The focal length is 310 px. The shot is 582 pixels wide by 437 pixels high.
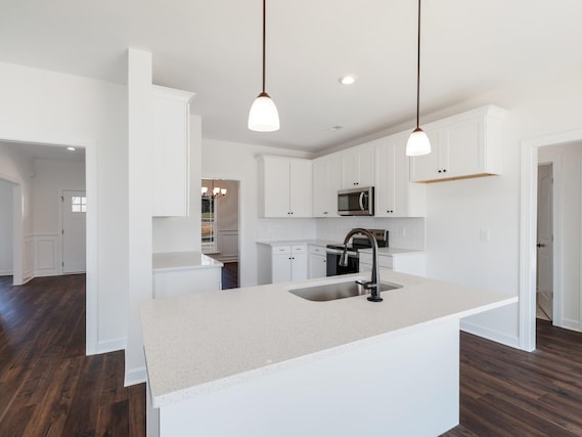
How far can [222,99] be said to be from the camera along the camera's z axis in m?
3.30

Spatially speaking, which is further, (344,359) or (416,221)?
(416,221)

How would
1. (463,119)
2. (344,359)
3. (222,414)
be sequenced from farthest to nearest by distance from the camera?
(463,119) → (344,359) → (222,414)

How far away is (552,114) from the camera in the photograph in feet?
9.06

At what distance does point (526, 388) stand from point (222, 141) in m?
4.61

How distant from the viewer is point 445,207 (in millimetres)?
3651

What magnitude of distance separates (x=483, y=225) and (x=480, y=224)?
3 centimetres

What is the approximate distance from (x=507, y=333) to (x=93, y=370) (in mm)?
3818

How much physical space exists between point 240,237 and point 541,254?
171 inches

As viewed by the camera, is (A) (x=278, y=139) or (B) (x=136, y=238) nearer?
(B) (x=136, y=238)

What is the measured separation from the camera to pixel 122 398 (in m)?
2.18

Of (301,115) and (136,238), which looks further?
(301,115)

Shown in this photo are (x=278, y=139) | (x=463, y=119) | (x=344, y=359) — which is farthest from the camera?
(x=278, y=139)

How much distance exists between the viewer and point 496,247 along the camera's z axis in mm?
3173

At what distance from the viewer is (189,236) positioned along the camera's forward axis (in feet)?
12.9

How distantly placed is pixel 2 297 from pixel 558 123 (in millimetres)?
7409

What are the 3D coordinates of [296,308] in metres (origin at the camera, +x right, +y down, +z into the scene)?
(0.02, 0.42, 1.46)

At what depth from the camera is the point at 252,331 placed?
1181 millimetres

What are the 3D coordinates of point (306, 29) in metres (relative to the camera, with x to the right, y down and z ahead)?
(0.10, -1.26, 2.08)

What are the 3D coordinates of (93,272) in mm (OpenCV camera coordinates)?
(-1798, 493, 2799)

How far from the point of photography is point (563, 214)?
3.56 metres

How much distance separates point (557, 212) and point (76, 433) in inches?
191

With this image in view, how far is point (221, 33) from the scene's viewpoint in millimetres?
2114
